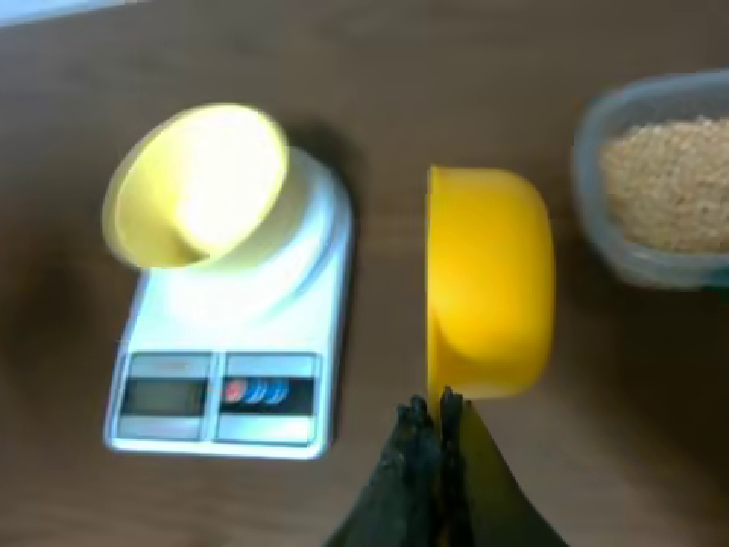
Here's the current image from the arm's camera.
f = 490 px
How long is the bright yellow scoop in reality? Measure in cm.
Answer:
~5.6 cm
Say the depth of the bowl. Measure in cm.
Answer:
~34.2 cm
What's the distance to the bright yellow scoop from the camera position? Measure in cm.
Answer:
~10.7 cm
